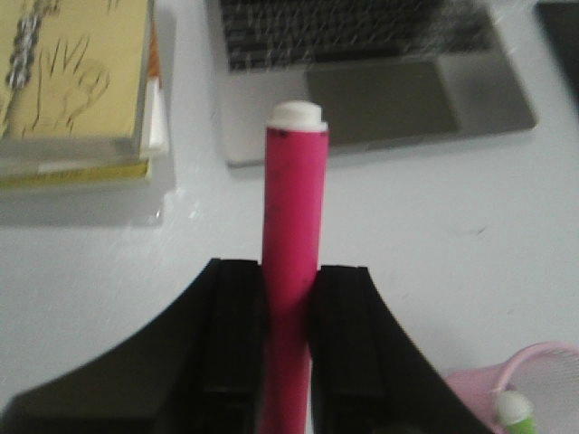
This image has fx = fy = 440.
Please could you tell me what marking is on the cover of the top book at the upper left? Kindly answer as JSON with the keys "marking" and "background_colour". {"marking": "dark, line-drawn shapes", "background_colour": "yellowish tan"}
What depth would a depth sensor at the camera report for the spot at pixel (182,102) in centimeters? 41.1 cm
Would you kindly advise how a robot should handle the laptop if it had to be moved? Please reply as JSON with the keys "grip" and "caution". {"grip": "support the base firmly from both sides and keep it level", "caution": "avoid pressing on the keys or lifting it by the screen"}
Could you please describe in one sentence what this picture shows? A dark gripper holds a bright pink, pen-like object with a white tip above a pale tabletop, with an open laptop, some stacked books and a pink container with something green in it nearby.
